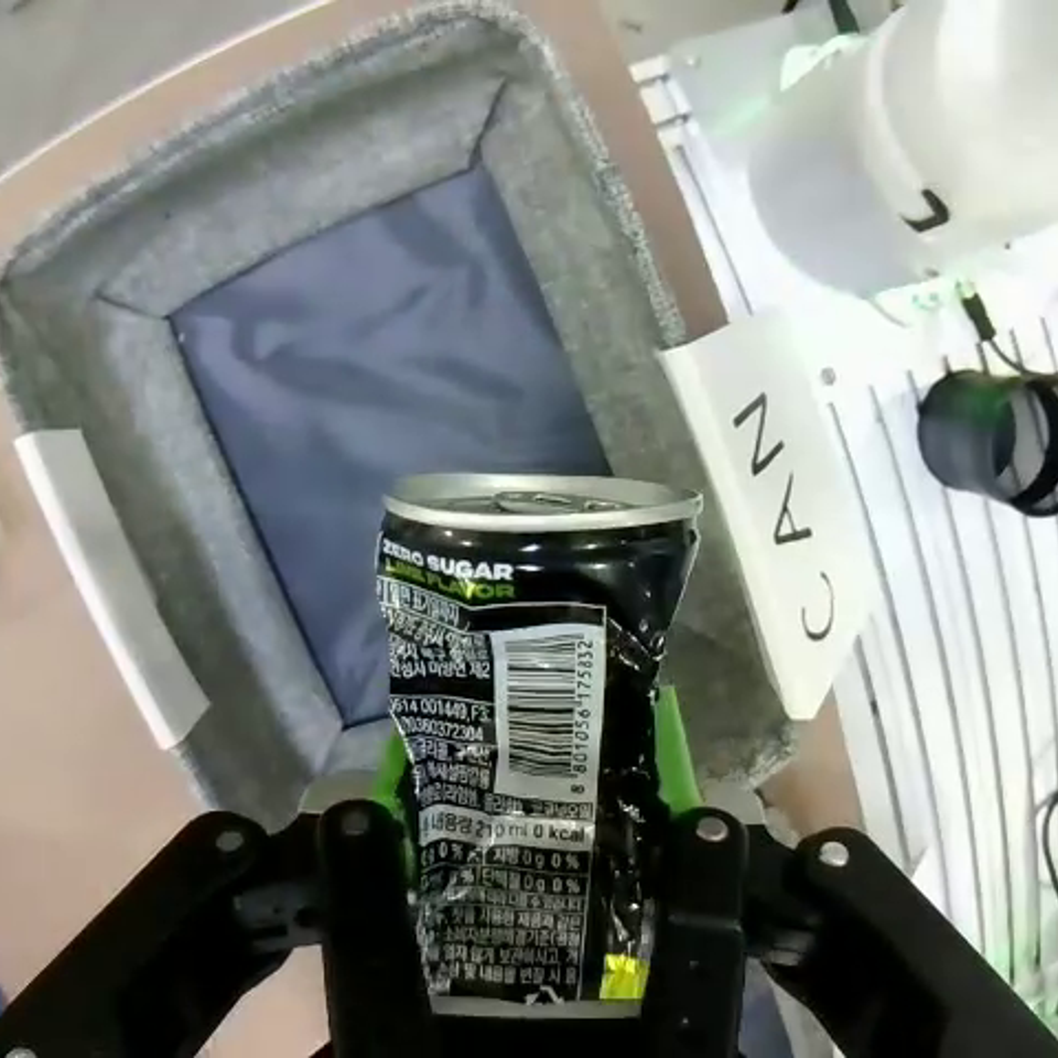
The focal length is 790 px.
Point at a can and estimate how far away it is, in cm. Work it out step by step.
Pixel: (530, 589)
Endpoints: (396, 722), (652, 751)
Apparent span = √((652 - 396)² + (751 - 722)²) = 258 px
Actual span ≈ 4.0 cm
Depth = focal length × actual span / apparent span = 790 × 4.0 / 258 = 12.2 cm
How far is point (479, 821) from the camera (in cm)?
12.2
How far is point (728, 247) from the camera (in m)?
0.413
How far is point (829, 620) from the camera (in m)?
0.253
